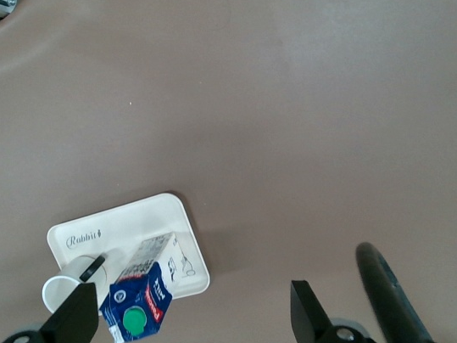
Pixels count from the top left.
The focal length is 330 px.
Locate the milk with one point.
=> x=142, y=301
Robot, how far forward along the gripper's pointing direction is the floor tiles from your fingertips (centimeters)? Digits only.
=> Floor tiles not found
